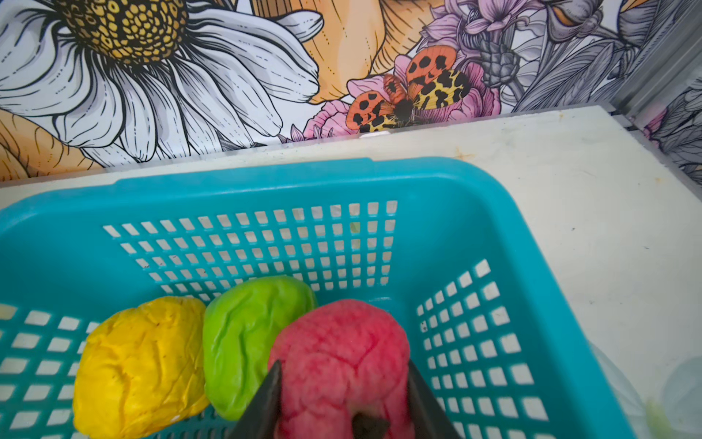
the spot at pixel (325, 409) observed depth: 3 in
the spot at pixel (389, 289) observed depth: 8 in
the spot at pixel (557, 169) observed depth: 10 in
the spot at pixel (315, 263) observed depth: 7 in
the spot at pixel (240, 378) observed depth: 5 in
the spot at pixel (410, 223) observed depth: 6 in
